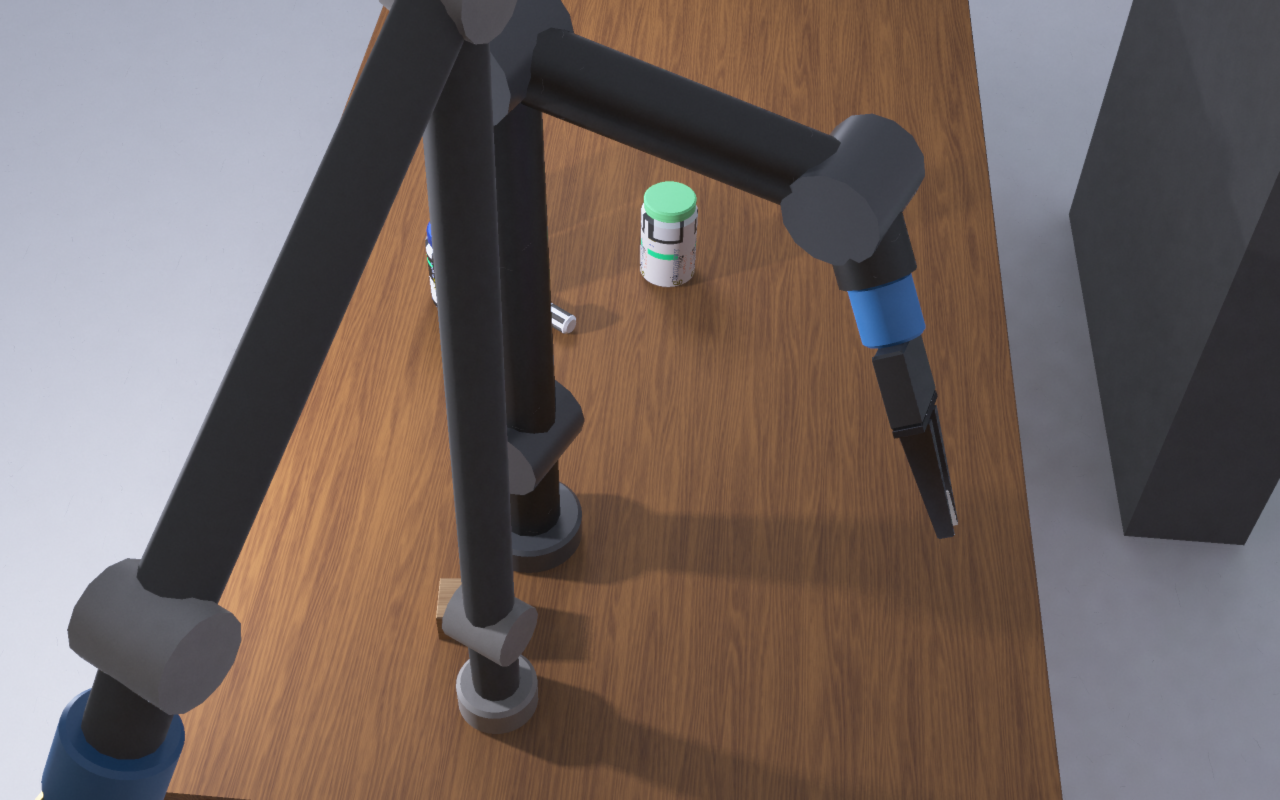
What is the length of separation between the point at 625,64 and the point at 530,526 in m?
0.54

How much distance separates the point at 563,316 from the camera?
1.67 meters

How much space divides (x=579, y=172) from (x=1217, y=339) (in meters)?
0.94

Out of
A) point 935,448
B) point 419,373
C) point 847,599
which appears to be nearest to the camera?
point 935,448

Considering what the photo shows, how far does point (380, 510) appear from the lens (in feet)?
4.95

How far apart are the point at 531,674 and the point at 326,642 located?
21.1cm

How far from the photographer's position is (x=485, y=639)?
48.53 inches

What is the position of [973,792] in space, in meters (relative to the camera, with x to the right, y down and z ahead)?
(0.298, 0.351, 1.303)

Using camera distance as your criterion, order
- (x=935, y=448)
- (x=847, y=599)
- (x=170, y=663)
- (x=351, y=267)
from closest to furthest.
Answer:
(x=170, y=663) < (x=351, y=267) < (x=935, y=448) < (x=847, y=599)

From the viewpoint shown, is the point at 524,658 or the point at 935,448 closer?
the point at 935,448

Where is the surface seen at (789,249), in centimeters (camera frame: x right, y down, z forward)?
(18.4, -18.5, 179.4)

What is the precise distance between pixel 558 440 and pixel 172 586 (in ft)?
2.17

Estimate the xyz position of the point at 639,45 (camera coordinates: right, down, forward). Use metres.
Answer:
(-0.001, -0.508, 2.087)

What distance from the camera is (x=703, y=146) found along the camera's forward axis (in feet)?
3.47

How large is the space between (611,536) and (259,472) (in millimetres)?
775

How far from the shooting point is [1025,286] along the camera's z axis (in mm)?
2834

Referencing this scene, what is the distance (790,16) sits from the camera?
7.033 feet

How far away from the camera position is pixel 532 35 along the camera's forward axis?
1.04 meters

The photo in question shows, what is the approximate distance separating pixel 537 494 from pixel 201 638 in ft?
2.30

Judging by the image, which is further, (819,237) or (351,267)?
(819,237)

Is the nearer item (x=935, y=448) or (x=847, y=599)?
(x=935, y=448)

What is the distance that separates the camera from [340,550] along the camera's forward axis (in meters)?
1.47

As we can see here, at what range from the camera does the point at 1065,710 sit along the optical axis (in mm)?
2197
